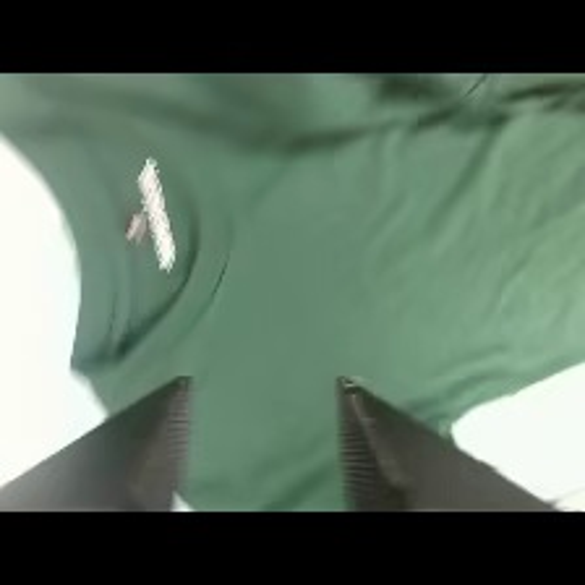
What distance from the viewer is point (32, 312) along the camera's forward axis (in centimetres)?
33.1

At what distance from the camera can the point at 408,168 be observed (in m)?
0.417

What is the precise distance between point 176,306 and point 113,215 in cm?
6.8

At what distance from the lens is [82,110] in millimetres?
307

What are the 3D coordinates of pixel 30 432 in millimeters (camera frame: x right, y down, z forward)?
(-136, 73, 353)

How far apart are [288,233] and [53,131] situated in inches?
5.94

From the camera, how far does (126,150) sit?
1.072 ft

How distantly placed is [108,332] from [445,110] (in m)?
0.257

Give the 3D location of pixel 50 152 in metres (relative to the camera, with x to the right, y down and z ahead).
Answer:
(-0.109, -0.074, 0.309)

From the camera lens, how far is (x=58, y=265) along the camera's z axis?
0.329 m

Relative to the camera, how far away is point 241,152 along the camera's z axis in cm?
35.7

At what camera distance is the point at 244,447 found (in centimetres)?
43.9

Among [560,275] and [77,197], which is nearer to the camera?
[77,197]

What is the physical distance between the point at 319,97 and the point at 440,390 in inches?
10.48

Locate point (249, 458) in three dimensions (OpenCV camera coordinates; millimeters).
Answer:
(-16, 111, 445)

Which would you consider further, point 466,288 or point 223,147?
point 466,288

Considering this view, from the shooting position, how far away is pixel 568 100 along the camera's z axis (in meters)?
0.449

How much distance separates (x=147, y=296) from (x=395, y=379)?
0.216m

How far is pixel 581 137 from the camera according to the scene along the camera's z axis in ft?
1.560

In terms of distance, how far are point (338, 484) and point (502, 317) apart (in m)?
0.192
